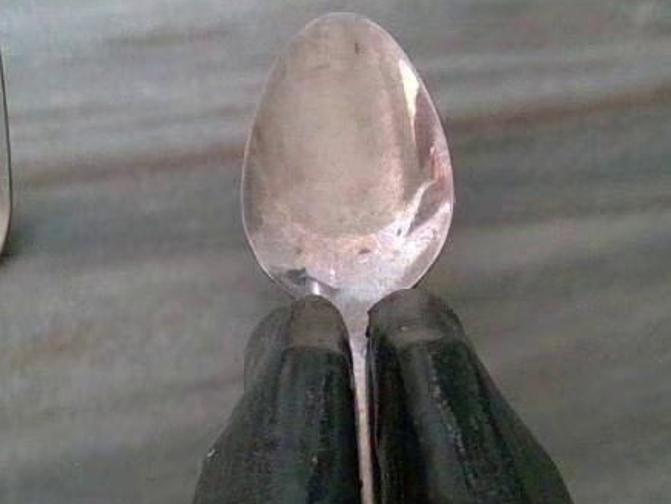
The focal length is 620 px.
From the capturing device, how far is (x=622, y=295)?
4.66 inches

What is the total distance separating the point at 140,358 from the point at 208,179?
0.050 meters

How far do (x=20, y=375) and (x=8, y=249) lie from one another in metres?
0.035

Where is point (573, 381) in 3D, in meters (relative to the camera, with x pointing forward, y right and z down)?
(0.105, 0.040, 0.022)

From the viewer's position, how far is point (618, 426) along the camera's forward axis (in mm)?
99

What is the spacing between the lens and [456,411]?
67 mm

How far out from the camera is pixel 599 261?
12.4 cm

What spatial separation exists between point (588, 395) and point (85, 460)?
0.083 m

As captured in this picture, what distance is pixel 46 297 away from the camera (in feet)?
0.395

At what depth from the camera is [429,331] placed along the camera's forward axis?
0.083m

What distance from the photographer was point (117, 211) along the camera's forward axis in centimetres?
13.8

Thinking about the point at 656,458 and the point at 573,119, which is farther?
the point at 573,119

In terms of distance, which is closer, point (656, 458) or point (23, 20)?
point (656, 458)

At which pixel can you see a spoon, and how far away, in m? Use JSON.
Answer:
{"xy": [347, 157], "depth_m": 0.124}

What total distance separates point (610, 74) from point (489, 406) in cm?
13.7

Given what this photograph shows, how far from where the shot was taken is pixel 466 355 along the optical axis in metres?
0.077

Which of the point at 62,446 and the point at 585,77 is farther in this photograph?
the point at 585,77

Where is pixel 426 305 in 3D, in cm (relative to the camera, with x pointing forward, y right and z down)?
(9.8, 1.4, 0.8)
